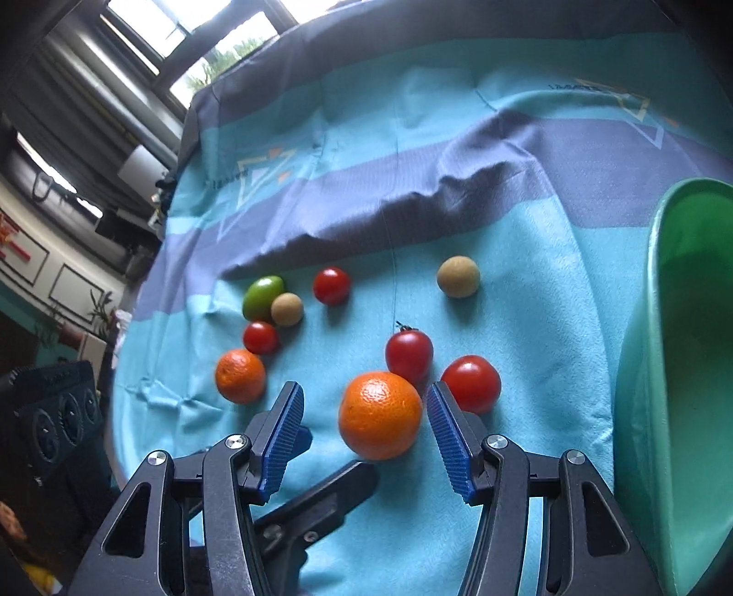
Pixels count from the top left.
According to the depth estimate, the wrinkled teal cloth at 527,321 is 5 in from the camera.
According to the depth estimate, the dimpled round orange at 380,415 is 5 in from the camera.
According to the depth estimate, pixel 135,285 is 70 in from the camera.
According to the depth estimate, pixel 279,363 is 8 in from the camera.
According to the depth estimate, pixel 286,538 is 3 in from the camera.
